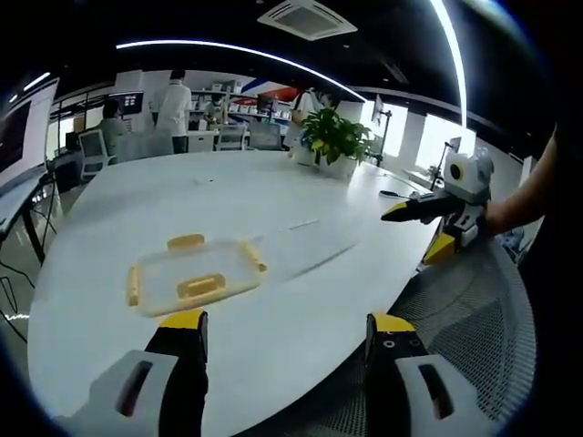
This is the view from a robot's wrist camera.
true distance the spot at pixel x=291, y=93 to the spot at pixel x=245, y=146	326 centimeters
the spot at pixel x=245, y=146 or the spot at pixel x=367, y=98 nearer camera	the spot at pixel x=245, y=146
straight-line distance the spot at pixel x=389, y=238 to the spot at pixel x=171, y=184	65 centimeters
3D distance between the spot at pixel x=214, y=223 and the spot at pixel x=367, y=98	639 centimeters
